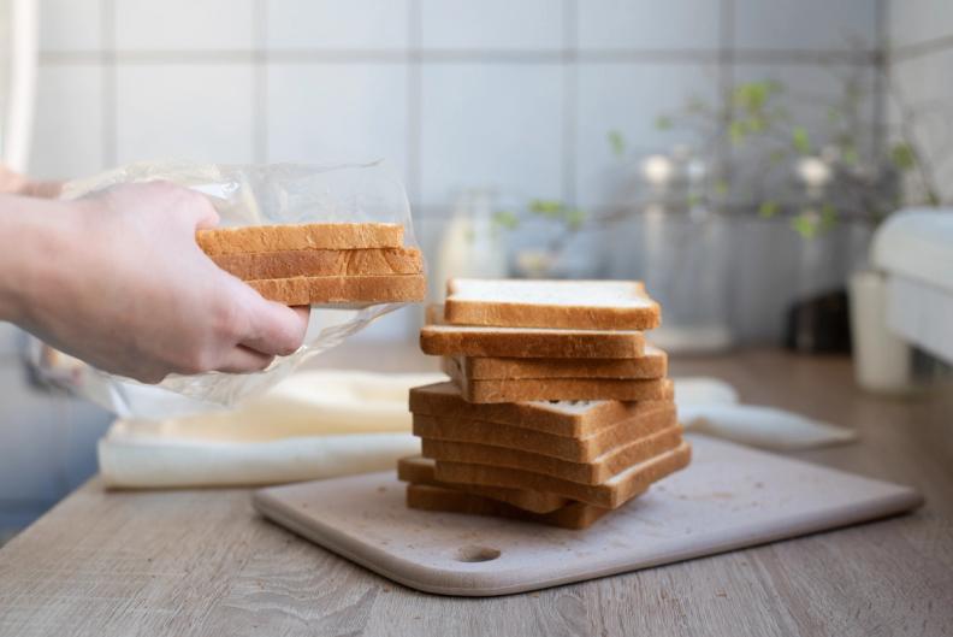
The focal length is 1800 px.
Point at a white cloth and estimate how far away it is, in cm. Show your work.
Position in the image: (370, 430)
Opposite edges: (99, 448), (845, 430)
Size in pixels = √((845 - 99)² + (448 - 430)²) = 746 px
Real size ≈ 45.2 cm
Distance from the camera = focal length × real size / size in pixels = 1800 × 45.2 / 746 = 109.1 cm
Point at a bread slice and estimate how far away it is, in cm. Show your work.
Position in the image: (536, 411)
Opposite edges: (410, 406), (673, 406)
Size in pixels = 673 - 410 = 263 px
Real size ≈ 13.3 cm
Distance from the camera = focal length × real size / size in pixels = 1800 × 13.3 / 263 = 91.0 cm
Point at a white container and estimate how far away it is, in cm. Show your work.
Position in the image: (877, 338)
Opposite edges: (860, 271), (892, 393)
Size in pixels = √((892 - 860)² + (393 - 271)²) = 126 px
Real size ≈ 9.5 cm
Distance from the camera = focal length × real size / size in pixels = 1800 × 9.5 / 126 = 135.7 cm
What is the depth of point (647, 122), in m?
1.716
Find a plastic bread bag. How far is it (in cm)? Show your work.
Position in the image: (242, 208)
Opposite edges: (94, 400), (379, 161)
Size in pixels = √((379 - 94)² + (400 - 161)²) = 372 px
Real size ≈ 19.2 cm
Distance from the camera = focal length × real size / size in pixels = 1800 × 19.2 / 372 = 92.9 cm
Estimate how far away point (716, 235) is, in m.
1.662
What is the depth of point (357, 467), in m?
1.043
